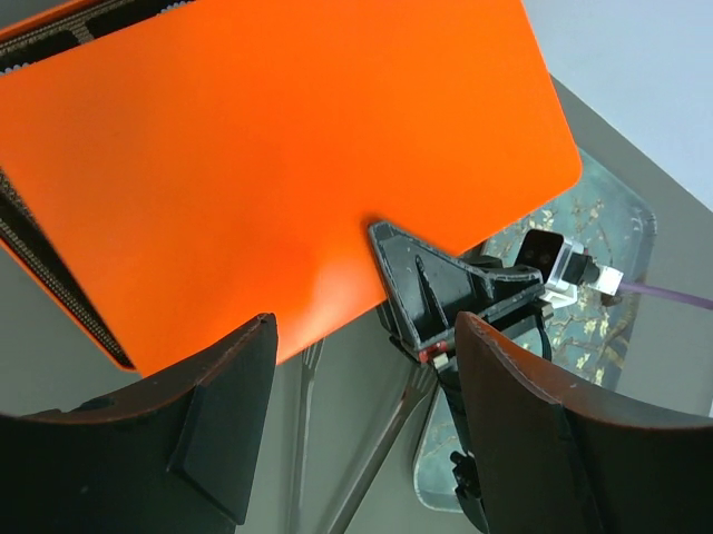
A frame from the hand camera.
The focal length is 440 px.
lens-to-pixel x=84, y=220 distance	22.2 cm
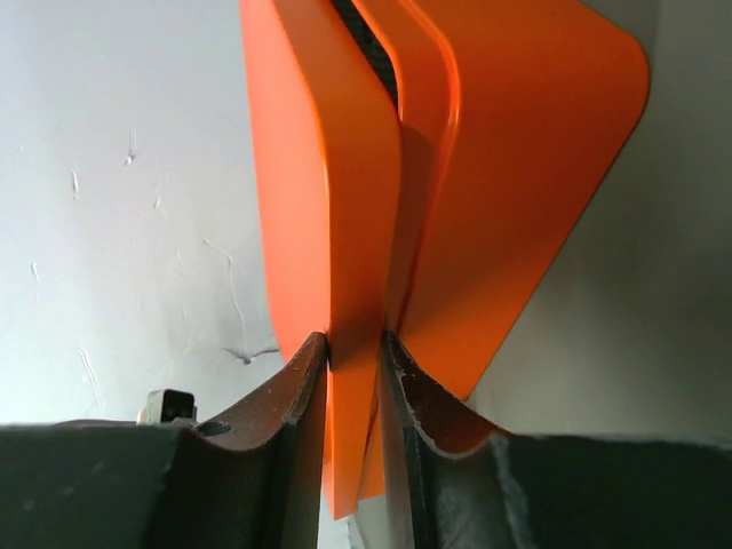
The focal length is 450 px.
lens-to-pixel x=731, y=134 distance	8.7 cm
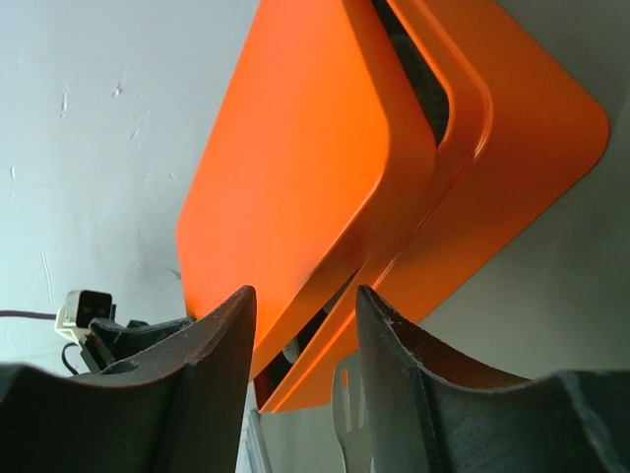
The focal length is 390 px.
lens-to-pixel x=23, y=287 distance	50.2 cm
